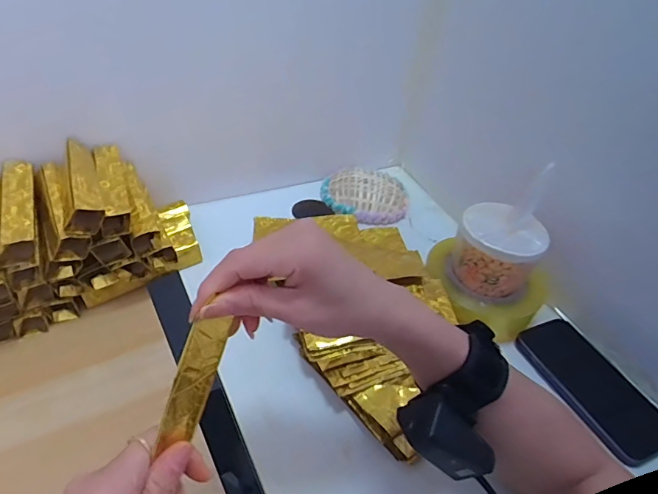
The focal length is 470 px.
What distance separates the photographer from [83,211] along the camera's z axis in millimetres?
415

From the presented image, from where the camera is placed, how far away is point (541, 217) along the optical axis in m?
0.54

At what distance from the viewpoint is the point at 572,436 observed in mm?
365

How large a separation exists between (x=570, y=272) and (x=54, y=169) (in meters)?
0.60

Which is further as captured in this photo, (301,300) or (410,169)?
(410,169)

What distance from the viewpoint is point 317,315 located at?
27.1cm

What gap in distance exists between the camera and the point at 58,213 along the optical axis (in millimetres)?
439

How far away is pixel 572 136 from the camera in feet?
1.30

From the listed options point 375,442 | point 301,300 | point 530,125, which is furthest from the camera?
point 530,125

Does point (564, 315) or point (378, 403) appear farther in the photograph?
point (564, 315)

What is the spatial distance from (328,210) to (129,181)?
0.881ft

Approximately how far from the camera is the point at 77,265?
450 mm

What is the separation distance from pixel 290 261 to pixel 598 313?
481 mm

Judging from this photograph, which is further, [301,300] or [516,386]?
[516,386]

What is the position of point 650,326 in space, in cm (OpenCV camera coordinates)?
(35.4, 8.7, 53.3)

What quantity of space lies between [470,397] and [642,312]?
1.069 ft

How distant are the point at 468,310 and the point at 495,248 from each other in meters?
0.07

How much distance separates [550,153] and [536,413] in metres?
0.24

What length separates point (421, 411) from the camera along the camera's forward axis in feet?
0.97

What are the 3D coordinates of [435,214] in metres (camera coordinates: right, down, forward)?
(0.155, -0.048, 0.690)

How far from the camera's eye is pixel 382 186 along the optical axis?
2.155ft

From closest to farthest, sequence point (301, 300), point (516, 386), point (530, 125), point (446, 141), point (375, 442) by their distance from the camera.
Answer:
point (301, 300)
point (516, 386)
point (375, 442)
point (530, 125)
point (446, 141)

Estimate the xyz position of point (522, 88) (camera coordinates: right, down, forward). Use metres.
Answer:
(0.172, -0.142, 0.426)
